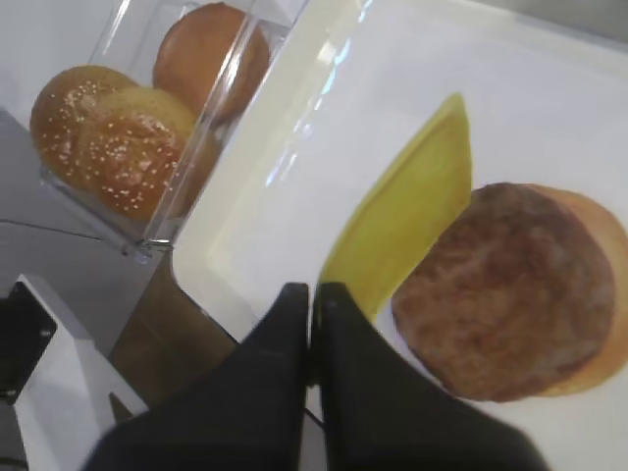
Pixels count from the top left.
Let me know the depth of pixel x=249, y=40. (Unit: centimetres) 33.7 cm, roughly.
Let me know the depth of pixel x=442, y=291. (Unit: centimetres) 21.0 cm, roughly.
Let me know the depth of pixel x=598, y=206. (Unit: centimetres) 21.8 cm, roughly.
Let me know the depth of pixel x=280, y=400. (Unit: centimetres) 6.5 cm, roughly.
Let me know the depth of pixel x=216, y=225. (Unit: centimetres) 33.2 cm, roughly.
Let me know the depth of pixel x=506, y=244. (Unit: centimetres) 20.1 cm, roughly.
